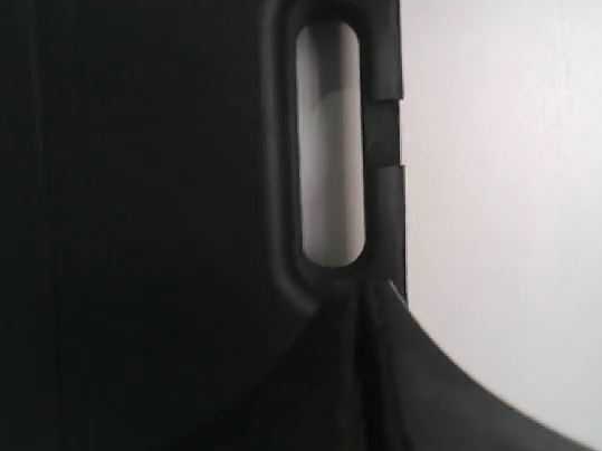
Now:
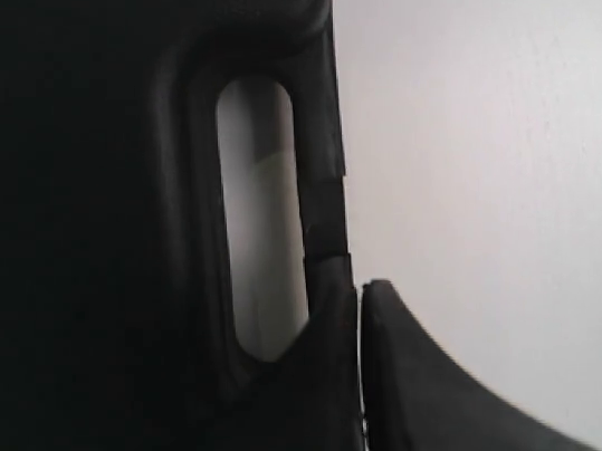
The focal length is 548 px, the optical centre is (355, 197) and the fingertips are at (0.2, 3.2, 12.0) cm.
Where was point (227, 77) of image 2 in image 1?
[308, 17]
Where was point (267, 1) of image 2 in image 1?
out of view
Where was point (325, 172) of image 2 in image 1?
[387, 92]
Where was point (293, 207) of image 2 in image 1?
[354, 136]
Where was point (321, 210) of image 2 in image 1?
[381, 129]
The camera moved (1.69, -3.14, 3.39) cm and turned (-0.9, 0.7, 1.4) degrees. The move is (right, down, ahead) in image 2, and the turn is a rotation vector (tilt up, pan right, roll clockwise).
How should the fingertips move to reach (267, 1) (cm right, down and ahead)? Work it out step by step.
Same point in image 1: out of view, so can't triangulate
Depth by eye ≈ 14.5 cm
Right of the camera = (x - centre x) × depth / focal length = (267 - 355) × 14.5 / 548 = -2.3 cm
Down from the camera = (y - centre y) × depth / focal length = (1 - 197) × 14.5 / 548 = -5.2 cm
From the fingertips = (right, down, depth) - fingertips = (-2.3, -5.2, 14.5) - (0.2, 3.2, 12.0) = (-2.5, -8.4, 2.5) cm
Between the fingers? no
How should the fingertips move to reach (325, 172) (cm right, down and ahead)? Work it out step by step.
Same point in image 1: (387, 92)
Lens distortion: small
With the camera's turn undone = (387, 92) rotated by (0.9, -0.7, -1.4) degrees = (378, 82)
Shift in y = 82 - 172 = -90 px
Pixels from centre = 82 - 197 = -115 px
Depth = (focal length × move down - pixels from centre × move ahead) / shift = (548 × (-3.14) - (-115) × 3.39) / (-90) = (-1720.72 - (-389.85)) / (-90) = -1330.87 / (-90) = 14.8 cm
Right of the camera = (x - centre x) × depth / focal length = (325 - 355) × 14.8 / 548 = -0.8 cm
Down from the camera = (y - centre y) × depth / focal length = (172 - 197) × 14.8 / 548 = -0.7 cm
From the fingertips = (right, down, depth) - fingertips = (-0.8, -0.7, 14.8) - (0.2, 3.2, 12.0) = (-1.0, -3.9, 2.8) cm
Between the fingers? no
